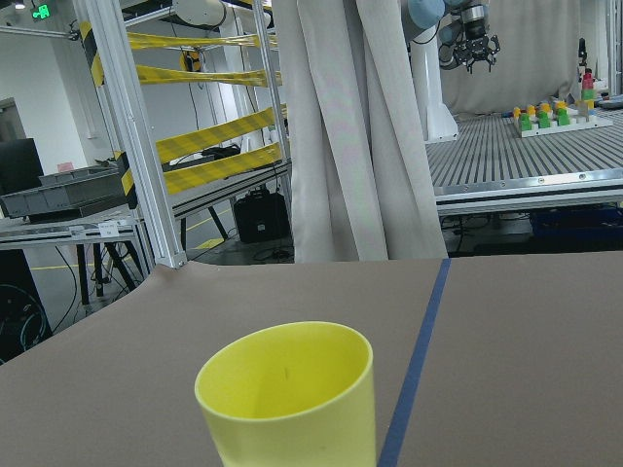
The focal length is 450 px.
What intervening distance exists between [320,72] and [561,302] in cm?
79.0

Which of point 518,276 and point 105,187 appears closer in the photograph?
point 518,276

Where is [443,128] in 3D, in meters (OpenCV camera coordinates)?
(0.603, -0.492, 2.079)

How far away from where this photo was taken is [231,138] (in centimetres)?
203.0

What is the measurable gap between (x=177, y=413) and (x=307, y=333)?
0.157m

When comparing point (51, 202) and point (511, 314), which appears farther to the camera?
point (51, 202)

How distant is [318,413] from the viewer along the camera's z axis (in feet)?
0.526

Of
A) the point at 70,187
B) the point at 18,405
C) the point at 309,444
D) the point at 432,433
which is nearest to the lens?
the point at 309,444

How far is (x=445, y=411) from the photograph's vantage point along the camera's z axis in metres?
0.279

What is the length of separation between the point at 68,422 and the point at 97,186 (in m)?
1.632

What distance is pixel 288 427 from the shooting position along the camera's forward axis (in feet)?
0.519

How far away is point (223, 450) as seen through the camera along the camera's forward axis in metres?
0.175

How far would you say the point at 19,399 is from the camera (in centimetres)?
38.1

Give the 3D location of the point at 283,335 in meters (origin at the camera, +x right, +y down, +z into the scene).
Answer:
(-0.014, 0.050, 0.229)

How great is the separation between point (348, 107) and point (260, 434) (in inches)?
37.11

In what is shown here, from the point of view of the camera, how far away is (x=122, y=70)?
59.7 centimetres

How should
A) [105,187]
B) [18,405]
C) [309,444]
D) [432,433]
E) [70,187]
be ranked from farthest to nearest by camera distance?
[105,187]
[70,187]
[18,405]
[432,433]
[309,444]

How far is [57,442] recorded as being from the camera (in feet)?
1.036

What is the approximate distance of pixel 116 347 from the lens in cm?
44.9

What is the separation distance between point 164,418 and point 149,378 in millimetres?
66

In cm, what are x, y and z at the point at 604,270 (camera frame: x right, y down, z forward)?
(27.8, 3.3, 42.8)

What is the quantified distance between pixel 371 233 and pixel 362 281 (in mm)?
567

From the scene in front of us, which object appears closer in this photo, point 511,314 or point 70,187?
point 511,314
